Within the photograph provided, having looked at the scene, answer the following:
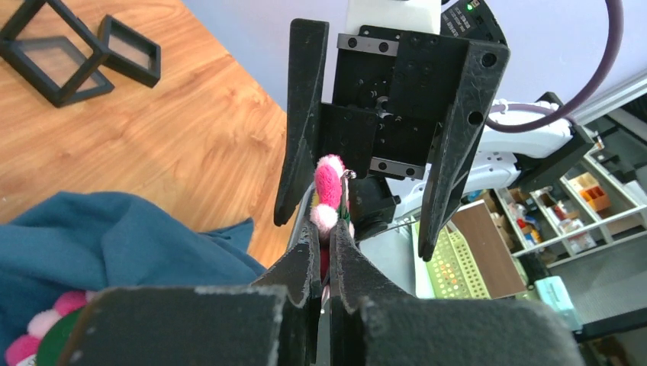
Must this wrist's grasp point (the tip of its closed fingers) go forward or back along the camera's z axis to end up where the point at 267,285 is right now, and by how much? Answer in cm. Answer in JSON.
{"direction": "back", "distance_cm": 7.3}

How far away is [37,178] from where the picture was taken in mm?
271

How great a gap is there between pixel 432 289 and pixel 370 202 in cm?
46.5

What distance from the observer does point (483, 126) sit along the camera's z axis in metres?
0.195

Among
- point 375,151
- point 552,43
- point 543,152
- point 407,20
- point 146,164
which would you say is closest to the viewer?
point 407,20

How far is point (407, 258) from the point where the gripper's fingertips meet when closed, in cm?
70.8

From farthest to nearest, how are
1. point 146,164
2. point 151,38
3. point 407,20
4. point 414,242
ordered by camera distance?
point 414,242
point 151,38
point 146,164
point 407,20

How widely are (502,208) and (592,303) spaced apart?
1403mm

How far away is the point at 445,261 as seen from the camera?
0.831 metres

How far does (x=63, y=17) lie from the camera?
28.2 cm

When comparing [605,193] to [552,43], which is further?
[605,193]

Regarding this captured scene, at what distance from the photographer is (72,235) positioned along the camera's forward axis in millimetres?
204

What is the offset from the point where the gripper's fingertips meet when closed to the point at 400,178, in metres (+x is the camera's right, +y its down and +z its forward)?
(0.053, -0.023, 0.092)

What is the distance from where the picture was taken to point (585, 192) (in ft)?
13.490

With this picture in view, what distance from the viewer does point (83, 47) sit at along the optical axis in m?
0.373

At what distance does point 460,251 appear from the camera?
1026mm

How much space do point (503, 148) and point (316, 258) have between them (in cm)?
41.3

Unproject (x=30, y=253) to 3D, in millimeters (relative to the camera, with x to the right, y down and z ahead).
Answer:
(-162, 36, 176)

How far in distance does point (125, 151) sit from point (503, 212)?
188.30 inches

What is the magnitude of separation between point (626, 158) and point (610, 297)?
5.599 feet

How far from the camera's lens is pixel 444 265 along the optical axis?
828 millimetres

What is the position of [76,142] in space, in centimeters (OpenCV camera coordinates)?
(-24.3, -4.2, 31.3)

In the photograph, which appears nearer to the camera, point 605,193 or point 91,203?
point 91,203

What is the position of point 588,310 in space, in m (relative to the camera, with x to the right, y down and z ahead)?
(2.821, 1.359, 3.549)

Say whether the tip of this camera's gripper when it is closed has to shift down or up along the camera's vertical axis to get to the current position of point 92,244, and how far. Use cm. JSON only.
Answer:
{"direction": "down", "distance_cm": 1.9}

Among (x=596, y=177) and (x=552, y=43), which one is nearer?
(x=552, y=43)

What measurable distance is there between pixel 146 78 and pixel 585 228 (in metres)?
4.722
